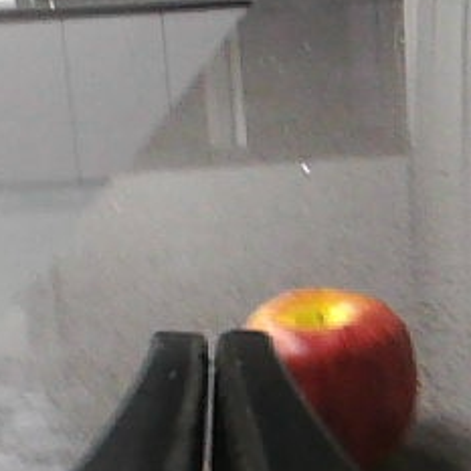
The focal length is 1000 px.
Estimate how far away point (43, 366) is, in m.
0.52
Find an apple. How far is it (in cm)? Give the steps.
Pixel: (342, 342)
Endpoints: (296, 289), (407, 428)
Span in pixels = sqrt((407 - 296)**2 + (428 - 289)**2) = 178 px
Actual span ~ 7.1 cm
Depth = focal length * actual span / span in pixels = 1000 * 7.1 / 178 = 39.9 cm
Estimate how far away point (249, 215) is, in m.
0.78
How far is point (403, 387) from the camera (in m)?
0.38
